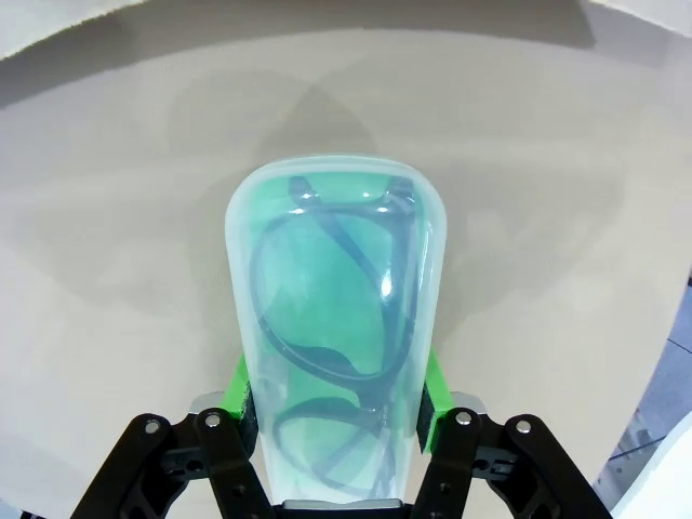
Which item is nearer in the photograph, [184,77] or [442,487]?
[442,487]

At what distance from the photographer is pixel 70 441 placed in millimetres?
185

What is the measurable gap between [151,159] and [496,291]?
5.48 inches

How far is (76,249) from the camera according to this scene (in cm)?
13.2

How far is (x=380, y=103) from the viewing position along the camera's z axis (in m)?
0.12

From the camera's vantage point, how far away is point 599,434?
0.677 feet

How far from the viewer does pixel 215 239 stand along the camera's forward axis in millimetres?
134

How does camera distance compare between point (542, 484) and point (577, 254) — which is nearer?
point (542, 484)

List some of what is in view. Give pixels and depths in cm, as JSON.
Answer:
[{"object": "tabletop", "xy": [130, 217], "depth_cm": 12.8}, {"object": "case", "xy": [334, 269], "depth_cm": 10.5}]

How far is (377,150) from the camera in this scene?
0.12 m

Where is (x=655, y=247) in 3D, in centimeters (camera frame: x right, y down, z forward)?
(14.8, -0.9, 14.5)

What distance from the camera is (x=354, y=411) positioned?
4.65 inches

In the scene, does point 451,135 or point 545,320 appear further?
point 545,320

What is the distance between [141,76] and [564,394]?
242 millimetres

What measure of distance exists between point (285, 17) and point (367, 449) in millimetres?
143

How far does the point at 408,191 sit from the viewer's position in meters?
0.10

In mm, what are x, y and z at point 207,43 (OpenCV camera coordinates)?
(-44, -70, 104)

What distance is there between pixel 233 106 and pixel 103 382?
5.77 inches
